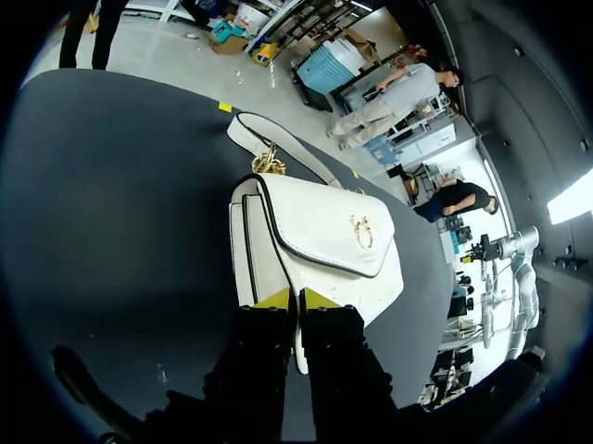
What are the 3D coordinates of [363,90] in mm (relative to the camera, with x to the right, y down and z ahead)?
(1193, -2315, 2769)

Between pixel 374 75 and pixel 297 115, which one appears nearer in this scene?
pixel 297 115

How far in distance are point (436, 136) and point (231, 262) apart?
5630mm

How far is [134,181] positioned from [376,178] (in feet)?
11.570

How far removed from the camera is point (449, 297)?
1.185 meters

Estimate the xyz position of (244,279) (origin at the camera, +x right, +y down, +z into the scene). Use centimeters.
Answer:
(-3.4, 3.9, 12.1)

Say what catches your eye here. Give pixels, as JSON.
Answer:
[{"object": "bag", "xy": [320, 242]}]

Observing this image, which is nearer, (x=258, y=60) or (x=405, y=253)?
(x=405, y=253)

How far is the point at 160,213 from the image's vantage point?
0.425 ft

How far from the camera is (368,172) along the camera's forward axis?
295.4 centimetres

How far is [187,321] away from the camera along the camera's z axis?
11.6cm

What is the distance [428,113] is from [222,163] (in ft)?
17.084

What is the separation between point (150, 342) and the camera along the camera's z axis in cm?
8.8

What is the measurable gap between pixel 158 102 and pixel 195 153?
0.087 meters

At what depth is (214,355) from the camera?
118 mm

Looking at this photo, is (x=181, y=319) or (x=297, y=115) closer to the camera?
(x=181, y=319)

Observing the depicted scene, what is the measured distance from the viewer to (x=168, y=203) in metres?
0.136

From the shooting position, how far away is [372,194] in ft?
1.399
